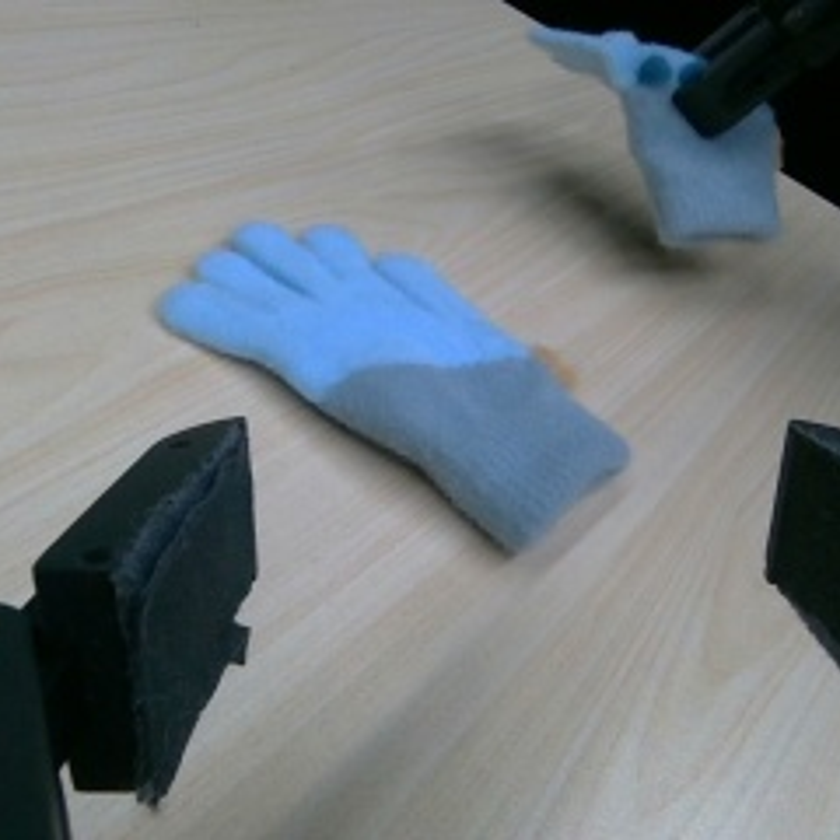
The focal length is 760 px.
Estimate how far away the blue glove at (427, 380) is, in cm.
22.6
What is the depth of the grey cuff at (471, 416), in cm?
20.3
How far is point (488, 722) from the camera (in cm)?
16.1
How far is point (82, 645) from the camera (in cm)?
6.5
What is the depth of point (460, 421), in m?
0.196
